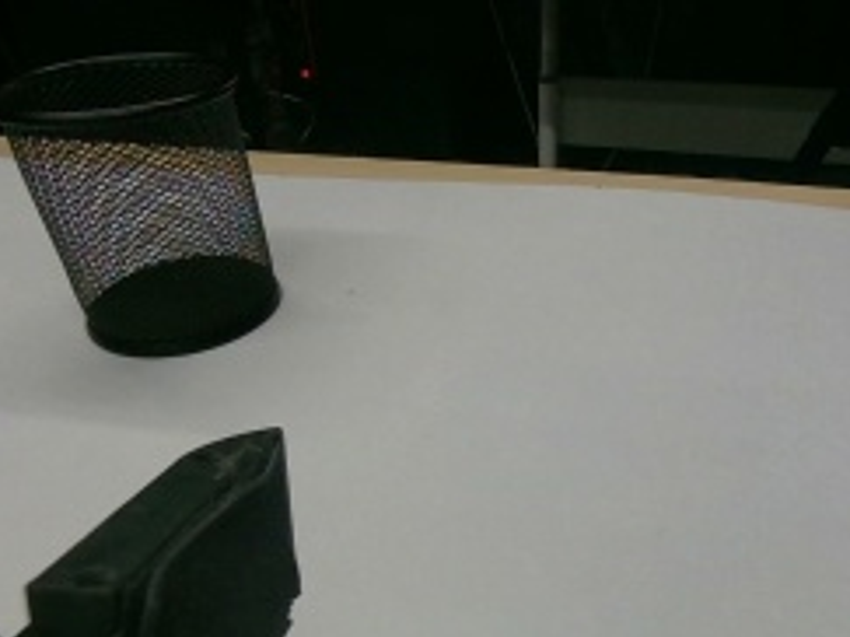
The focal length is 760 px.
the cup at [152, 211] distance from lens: 0.280 m
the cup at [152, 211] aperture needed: 0.075 m
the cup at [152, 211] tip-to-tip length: 0.127 m
